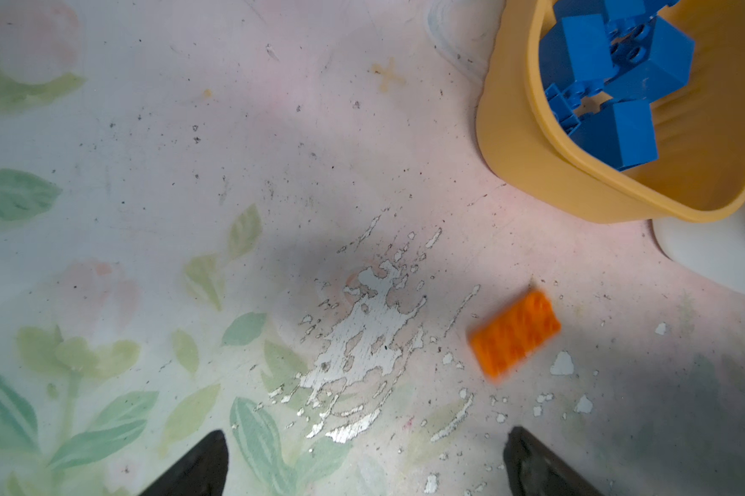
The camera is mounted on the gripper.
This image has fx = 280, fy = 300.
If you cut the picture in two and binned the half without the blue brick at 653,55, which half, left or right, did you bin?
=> left
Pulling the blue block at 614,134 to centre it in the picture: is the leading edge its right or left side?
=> left
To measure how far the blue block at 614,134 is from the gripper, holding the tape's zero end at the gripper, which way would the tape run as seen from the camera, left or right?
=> right
